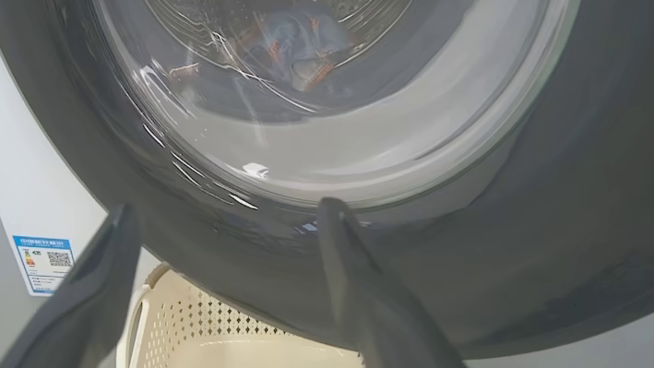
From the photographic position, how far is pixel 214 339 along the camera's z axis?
56.1 centimetres

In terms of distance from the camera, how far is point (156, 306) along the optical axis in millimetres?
465

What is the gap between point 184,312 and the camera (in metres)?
0.523

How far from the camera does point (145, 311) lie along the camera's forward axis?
441mm

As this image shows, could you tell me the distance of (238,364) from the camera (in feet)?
1.813

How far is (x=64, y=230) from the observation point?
18.28 inches

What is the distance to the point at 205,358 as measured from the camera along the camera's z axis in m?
0.549
